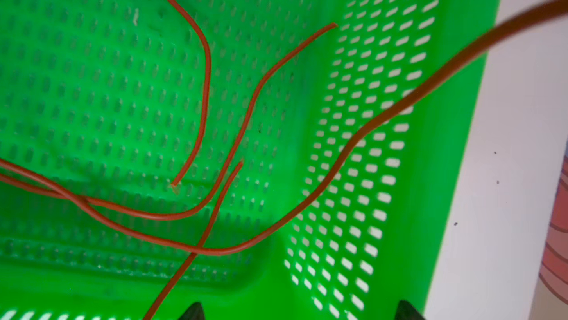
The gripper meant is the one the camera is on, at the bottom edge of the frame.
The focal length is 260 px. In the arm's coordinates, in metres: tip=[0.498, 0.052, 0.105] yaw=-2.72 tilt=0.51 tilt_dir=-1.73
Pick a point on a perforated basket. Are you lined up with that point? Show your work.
Perforated basket: at (69, 58)
Where the gripper would land: (255, 240)
Error right in the image ≈ -0.099 m
Error up in the image ≈ 0.102 m
Image right, in the arm's axes = (cos(yaw), sin(yaw)) = (cos(-2.72), sin(-2.72)) = (-0.912, -0.409)
Image up, in the arm's axes = (-sin(yaw), cos(yaw)) = (0.409, -0.912)
Move = error right * image right + error up * image up = -0.099 * (-0.912, -0.409) + 0.102 * (0.409, -0.912) = (0.132, -0.053) m
New position = tip + move = (0.498, 0.052) + (0.132, -0.053) = (0.630, -0.001) m
Length of the move = sqrt(0.132^2 + (-0.053)^2) = 0.142 m
Lined up (within 0.02 m)? 0.142 >= 0.02, so no
